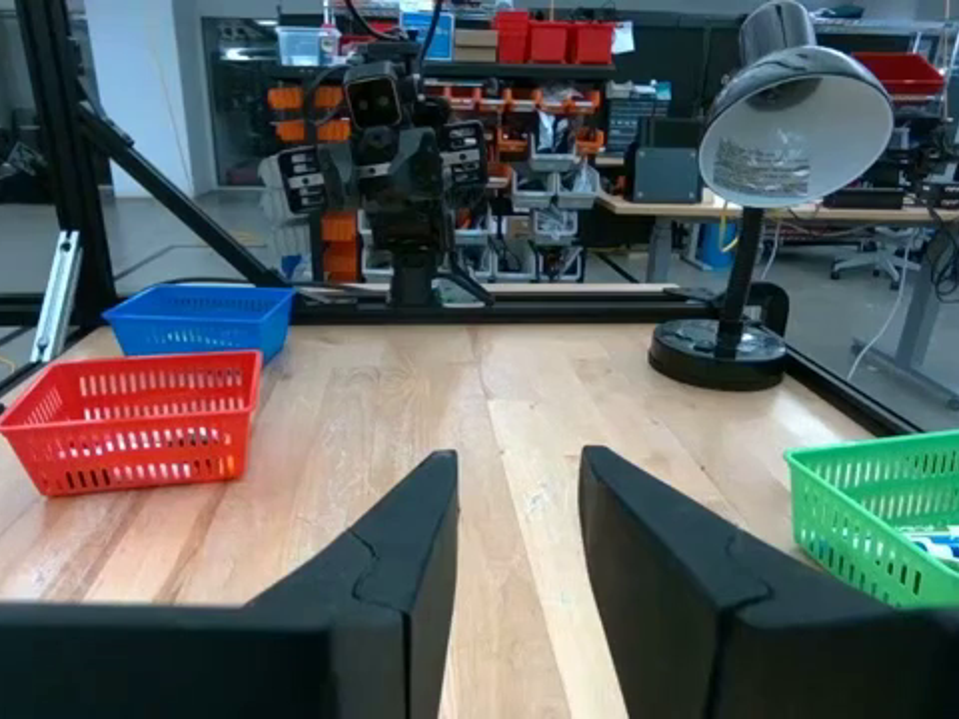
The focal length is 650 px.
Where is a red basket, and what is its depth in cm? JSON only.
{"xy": [124, 422], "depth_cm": 39.2}
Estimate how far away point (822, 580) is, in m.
0.062
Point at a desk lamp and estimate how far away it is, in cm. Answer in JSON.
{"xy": [796, 138], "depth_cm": 49.9}
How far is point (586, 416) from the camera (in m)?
0.537
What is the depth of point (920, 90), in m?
3.708
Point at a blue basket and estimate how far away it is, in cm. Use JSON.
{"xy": [204, 322], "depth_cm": 58.1}
